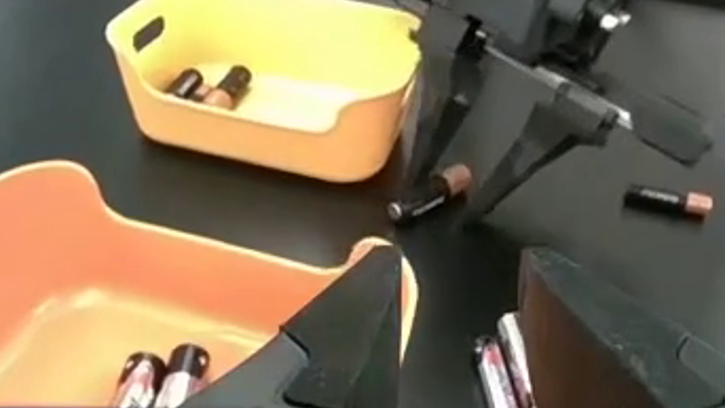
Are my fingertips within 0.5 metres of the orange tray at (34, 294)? yep
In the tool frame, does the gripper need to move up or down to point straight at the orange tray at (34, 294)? Shift down.
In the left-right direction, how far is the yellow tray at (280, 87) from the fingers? That's 0.087 metres left.
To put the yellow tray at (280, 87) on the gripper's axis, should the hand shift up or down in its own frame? The gripper should go down.
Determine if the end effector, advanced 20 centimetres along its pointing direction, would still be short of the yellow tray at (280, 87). yep
